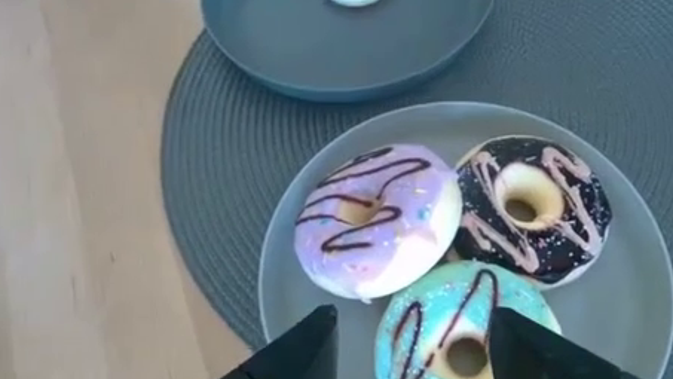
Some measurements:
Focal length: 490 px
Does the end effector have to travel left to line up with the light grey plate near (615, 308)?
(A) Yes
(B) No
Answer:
B
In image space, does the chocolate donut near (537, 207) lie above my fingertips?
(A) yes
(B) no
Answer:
A
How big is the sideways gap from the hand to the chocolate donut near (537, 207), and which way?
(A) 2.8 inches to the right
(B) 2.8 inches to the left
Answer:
A
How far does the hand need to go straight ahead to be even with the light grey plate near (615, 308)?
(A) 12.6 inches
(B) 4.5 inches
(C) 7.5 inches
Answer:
B
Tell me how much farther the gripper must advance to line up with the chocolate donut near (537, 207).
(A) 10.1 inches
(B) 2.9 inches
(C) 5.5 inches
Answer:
C
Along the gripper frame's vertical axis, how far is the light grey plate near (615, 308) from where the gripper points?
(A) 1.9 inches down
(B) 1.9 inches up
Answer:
A
